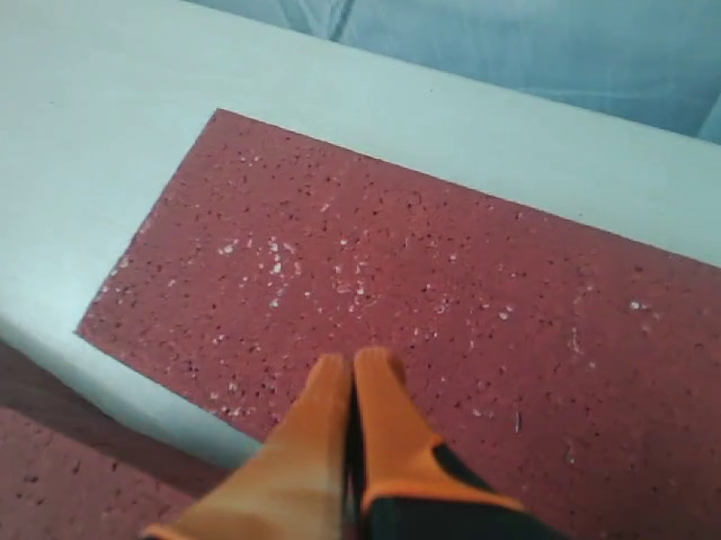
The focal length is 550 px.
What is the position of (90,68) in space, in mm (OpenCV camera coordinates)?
(-169, -113, 354)

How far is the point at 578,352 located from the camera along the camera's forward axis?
0.601ft

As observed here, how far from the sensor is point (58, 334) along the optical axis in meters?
0.282

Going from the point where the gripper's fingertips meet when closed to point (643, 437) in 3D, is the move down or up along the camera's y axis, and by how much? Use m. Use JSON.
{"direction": "down", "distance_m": 0.026}

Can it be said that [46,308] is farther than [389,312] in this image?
Yes

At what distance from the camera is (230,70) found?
32.8 cm

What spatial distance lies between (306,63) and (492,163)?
12.5 centimetres

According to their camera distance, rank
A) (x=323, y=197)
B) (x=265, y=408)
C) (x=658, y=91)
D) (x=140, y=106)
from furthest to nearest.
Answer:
(x=140, y=106) > (x=658, y=91) > (x=323, y=197) > (x=265, y=408)

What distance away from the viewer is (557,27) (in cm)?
27.6

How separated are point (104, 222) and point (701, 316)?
27.9cm

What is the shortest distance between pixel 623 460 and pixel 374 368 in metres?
0.106

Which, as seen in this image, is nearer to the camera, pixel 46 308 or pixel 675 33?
pixel 675 33

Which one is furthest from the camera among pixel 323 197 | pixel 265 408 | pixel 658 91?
pixel 658 91

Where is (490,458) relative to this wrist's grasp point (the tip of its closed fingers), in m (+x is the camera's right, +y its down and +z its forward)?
(0.042, 0.035, 0.056)

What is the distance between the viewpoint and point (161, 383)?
21.1 centimetres

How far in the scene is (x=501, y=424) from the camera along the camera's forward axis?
0.588 feet

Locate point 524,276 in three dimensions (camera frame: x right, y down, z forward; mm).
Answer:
(59, 11, 197)

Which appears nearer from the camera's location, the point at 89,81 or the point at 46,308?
the point at 46,308

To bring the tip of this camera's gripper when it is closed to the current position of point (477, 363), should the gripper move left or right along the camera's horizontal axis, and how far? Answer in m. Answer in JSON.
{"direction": "right", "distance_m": 0.040}

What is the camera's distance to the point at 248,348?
0.208m

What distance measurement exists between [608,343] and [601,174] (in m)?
0.099

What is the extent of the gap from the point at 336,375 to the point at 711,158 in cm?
22.9

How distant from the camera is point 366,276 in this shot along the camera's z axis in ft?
0.686

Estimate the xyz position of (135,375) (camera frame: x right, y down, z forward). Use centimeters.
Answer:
(-10.5, 6.1, 26.4)

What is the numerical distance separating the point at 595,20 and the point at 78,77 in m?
0.302

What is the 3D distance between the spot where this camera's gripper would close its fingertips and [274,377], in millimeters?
88

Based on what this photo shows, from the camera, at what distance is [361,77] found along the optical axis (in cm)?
30.7
